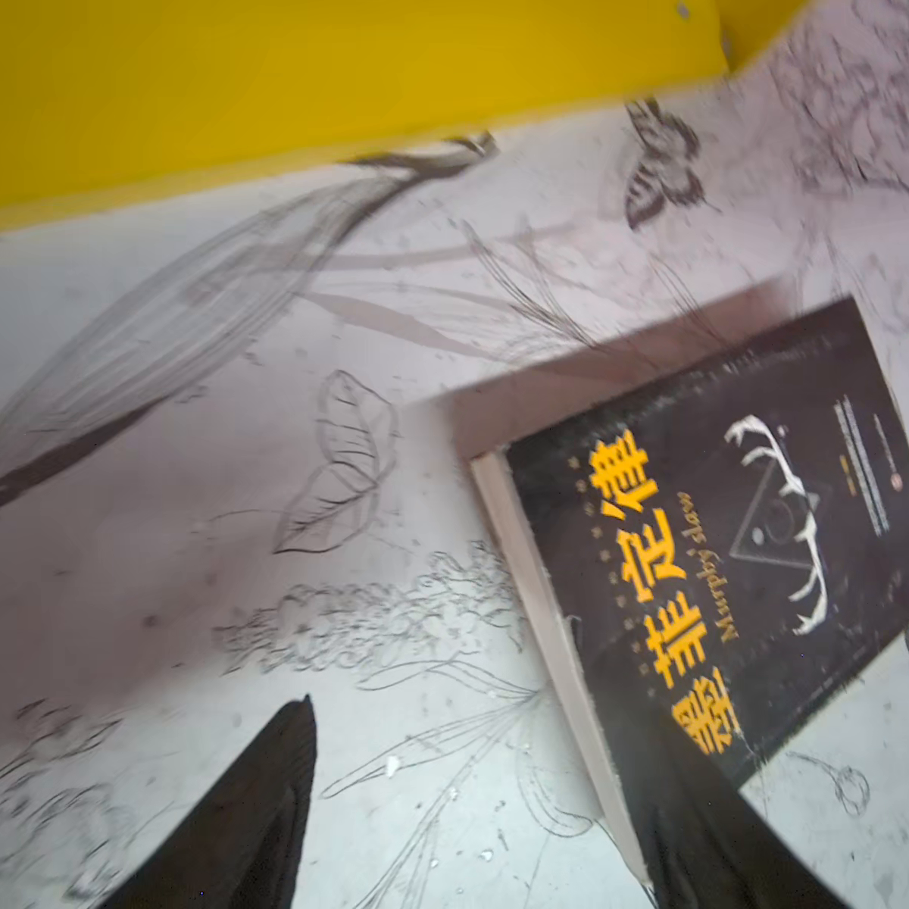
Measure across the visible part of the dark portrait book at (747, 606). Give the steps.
True span ≈ 14.3 cm
Edges: (661, 379), (795, 731)
Span in the image = sqrt((795 - 661)^2 + (731 - 379)^2) = 377 px
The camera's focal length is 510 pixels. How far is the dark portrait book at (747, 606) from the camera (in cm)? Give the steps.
Depth = focal length * true span / span in the image = 510 * 14.3 / 377 = 19.3 cm
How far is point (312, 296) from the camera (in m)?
0.20
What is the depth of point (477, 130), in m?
0.23
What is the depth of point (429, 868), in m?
0.17
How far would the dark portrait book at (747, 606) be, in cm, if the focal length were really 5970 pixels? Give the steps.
Depth = focal length * true span / span in the image = 5970 * 14.3 / 377 = 226.4 cm
